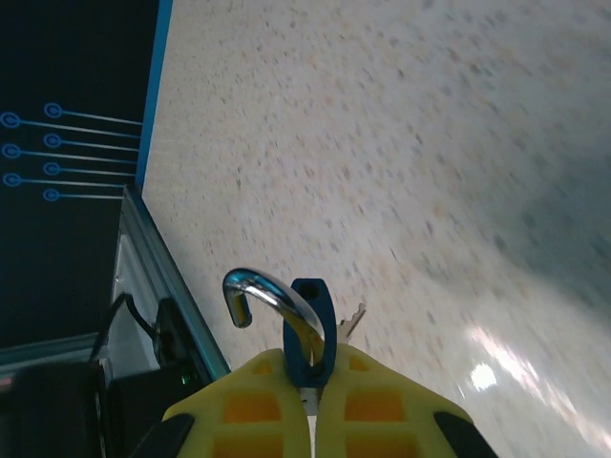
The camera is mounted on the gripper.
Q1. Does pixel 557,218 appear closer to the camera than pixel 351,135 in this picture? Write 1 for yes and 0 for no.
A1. 1

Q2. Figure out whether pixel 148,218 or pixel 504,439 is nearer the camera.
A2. pixel 504,439

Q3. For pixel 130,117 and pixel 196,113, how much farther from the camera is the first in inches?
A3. 5.9

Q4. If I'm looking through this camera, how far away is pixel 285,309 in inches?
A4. 2.9

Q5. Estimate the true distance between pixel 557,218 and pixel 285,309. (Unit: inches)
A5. 3.6

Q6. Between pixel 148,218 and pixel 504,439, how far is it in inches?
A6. 16.5

